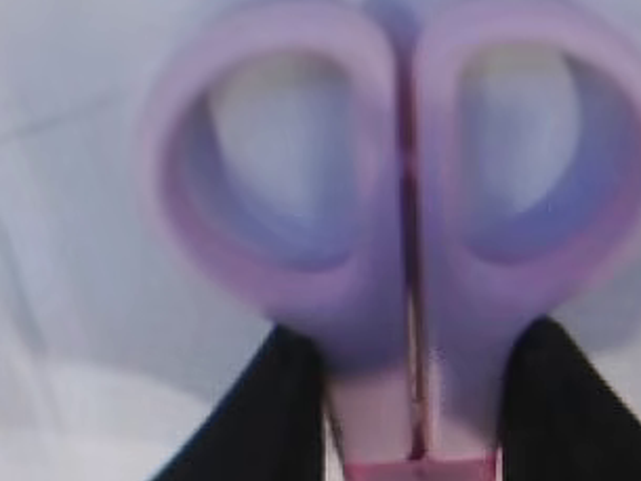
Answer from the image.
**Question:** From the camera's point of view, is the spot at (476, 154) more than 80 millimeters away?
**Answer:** Yes.

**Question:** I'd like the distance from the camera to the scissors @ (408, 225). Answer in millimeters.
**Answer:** 107 millimeters.

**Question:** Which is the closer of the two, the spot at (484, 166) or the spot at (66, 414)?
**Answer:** The spot at (484, 166).

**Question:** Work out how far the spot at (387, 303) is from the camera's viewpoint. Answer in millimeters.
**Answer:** 110 millimeters.

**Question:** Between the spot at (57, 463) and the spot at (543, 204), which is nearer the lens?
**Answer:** The spot at (543, 204).

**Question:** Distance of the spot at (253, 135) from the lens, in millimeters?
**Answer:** 105 millimeters.

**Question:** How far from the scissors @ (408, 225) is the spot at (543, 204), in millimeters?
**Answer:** 14 millimeters.

